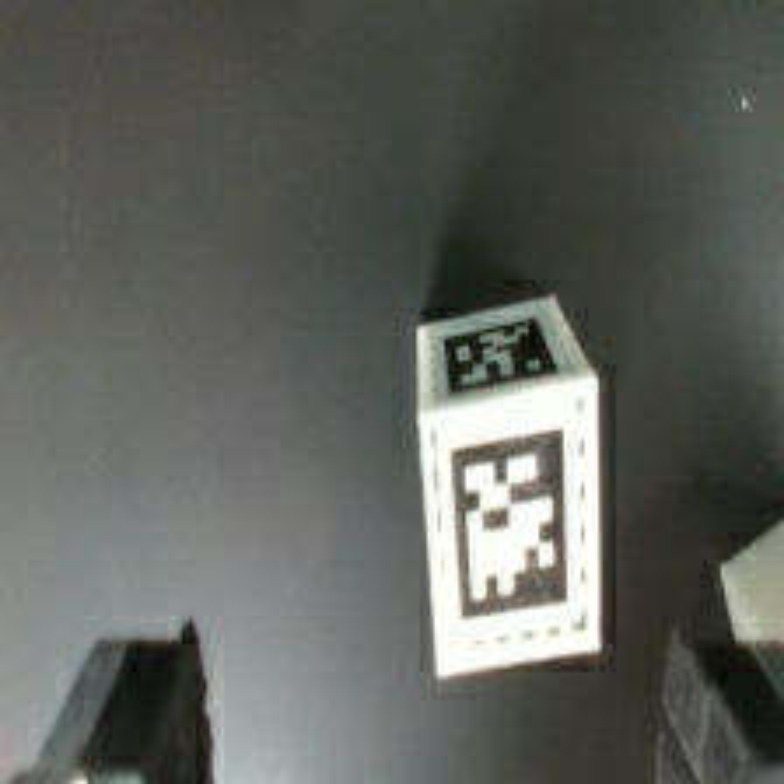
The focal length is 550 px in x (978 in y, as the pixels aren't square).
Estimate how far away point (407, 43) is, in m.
0.112
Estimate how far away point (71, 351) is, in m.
0.126
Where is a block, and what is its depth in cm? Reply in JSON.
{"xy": [509, 397], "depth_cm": 9.4}
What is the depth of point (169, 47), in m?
0.114
